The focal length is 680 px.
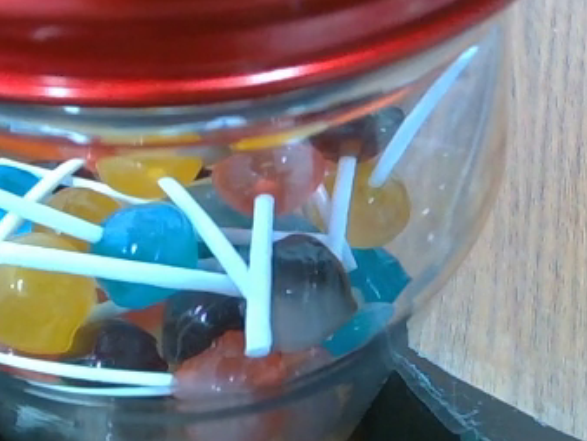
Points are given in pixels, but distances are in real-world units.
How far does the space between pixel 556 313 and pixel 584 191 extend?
0.040 metres

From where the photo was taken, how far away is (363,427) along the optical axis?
136mm

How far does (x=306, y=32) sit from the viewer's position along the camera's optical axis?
0.051 m

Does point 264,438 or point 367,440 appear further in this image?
point 367,440

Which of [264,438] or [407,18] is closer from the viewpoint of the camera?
[407,18]

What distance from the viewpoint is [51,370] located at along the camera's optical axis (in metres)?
0.071

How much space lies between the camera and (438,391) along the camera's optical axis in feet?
0.341

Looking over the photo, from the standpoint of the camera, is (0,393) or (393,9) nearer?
(393,9)

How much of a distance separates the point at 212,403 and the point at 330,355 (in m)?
0.014

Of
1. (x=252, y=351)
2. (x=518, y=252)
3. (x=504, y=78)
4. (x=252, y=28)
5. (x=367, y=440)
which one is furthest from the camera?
(x=504, y=78)

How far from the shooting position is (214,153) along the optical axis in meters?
0.061

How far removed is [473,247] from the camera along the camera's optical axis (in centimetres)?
17.6

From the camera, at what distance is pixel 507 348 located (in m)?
0.162

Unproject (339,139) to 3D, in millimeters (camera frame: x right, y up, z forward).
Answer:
(4, 8, 68)

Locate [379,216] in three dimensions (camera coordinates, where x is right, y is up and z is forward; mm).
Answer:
(9, 0, 76)

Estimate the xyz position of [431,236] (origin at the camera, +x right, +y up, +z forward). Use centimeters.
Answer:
(1.7, -0.2, 8.5)

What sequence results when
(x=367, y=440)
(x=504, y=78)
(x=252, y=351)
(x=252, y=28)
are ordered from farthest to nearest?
1. (x=504, y=78)
2. (x=367, y=440)
3. (x=252, y=351)
4. (x=252, y=28)

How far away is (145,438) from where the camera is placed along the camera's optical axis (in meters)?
0.081

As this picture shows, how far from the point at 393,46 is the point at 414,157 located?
0.024 meters

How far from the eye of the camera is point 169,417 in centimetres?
7.6

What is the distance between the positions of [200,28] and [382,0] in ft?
0.047

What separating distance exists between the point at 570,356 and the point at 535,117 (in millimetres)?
75
